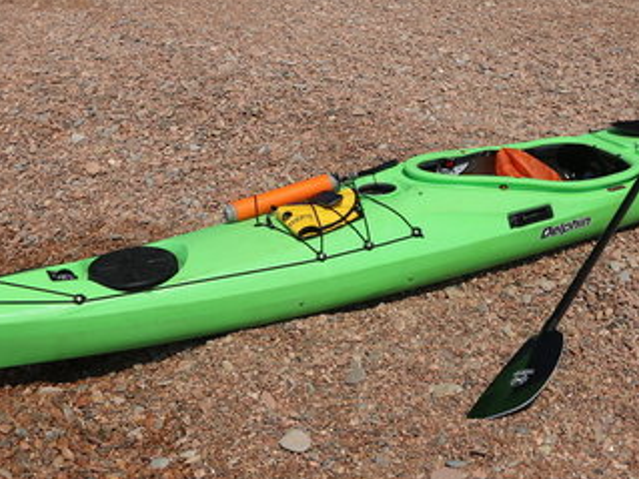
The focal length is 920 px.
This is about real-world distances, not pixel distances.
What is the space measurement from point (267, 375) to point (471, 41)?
6.21 metres

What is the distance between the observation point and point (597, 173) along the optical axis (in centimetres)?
617

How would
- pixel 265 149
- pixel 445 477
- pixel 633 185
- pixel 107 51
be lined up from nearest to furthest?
pixel 445 477 < pixel 633 185 < pixel 265 149 < pixel 107 51

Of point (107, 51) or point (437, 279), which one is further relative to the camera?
point (107, 51)

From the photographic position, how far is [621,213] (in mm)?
5207

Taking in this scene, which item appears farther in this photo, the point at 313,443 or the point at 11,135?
the point at 11,135

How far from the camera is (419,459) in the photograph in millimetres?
4356

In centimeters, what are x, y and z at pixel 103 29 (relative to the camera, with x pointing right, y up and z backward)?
(-254, 248, -1058)

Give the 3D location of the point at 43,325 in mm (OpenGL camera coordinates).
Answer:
(-1368, -420, -4572)

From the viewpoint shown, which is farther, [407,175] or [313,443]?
[407,175]

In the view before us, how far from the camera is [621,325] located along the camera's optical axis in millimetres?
5218

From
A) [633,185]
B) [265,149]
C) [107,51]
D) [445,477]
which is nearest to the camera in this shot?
[445,477]

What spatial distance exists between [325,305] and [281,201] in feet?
2.29

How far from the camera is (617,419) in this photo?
4.55m

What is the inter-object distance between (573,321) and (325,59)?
488cm

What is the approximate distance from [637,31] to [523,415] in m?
7.33

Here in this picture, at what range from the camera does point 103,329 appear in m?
4.69

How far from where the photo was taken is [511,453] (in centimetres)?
436

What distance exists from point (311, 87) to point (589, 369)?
444 centimetres

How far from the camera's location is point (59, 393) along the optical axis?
4801mm

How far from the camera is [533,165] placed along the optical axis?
600cm

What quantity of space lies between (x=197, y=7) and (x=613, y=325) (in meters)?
7.84

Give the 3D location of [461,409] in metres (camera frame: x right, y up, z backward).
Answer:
(0.70, -0.84, -4.66)
